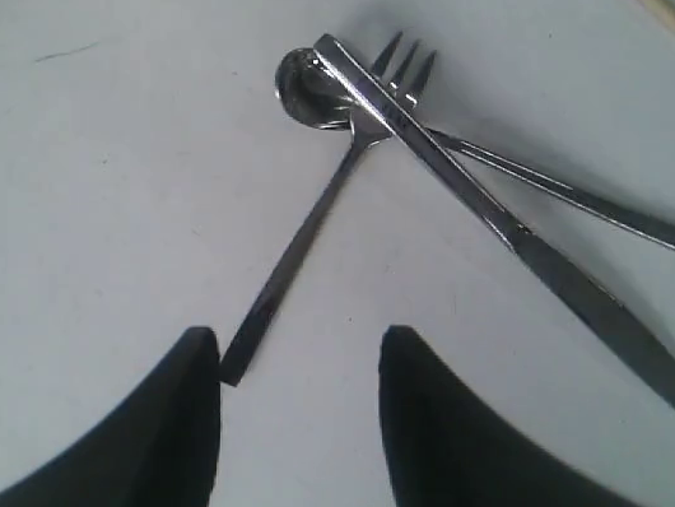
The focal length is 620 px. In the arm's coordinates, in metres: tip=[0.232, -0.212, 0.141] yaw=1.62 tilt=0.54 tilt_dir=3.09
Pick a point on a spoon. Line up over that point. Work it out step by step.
Spoon: pixel (303, 87)
Where the gripper would land: (275, 343)
Offset right in the picture ≈ 0.010 m
Offset up in the picture ≈ 0.101 m
Picture right, in the arm's axes = (cos(yaw), sin(yaw)) = (cos(1.62), sin(1.62)) = (-0.049, 0.999)
Picture up, in the arm's axes = (-sin(yaw), cos(yaw)) = (-0.999, -0.049)
Move = offset right × picture right + offset up × picture up = 0.010 × (-0.049, 0.999) + 0.101 × (-0.999, -0.049) = (-0.101, 0.005) m
New position = tip + move = (0.232, -0.212) + (-0.101, 0.005) = (0.131, -0.207) m
Length of the move = √((-0.101)² + 0.005²) = 0.101 m
Already lined up (within 0.02 m)? 0.101 ≥ 0.02, so no
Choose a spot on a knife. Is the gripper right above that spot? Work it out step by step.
Knife: pixel (483, 201)
Where the gripper would land: (275, 343)
Offset right in the picture ≈ 0.083 m
Offset up in the picture ≈ 0.056 m
Picture right, in the arm's axes = (cos(yaw), sin(yaw)) = (cos(1.62), sin(1.62)) = (-0.049, 0.999)
Picture up, in the arm's axes = (-sin(yaw), cos(yaw)) = (-0.999, -0.049)
Move = offset right × picture right + offset up × picture up = 0.083 × (-0.049, 0.999) + 0.056 × (-0.999, -0.049) = (-0.060, 0.080) m
New position = tip + move = (0.232, -0.212) + (-0.060, 0.080) = (0.172, -0.132) m
Length of the move = √((-0.060)² + 0.080²) = 0.100 m
Lined up (within 0.02 m)? 0.100 ≥ 0.02, so no
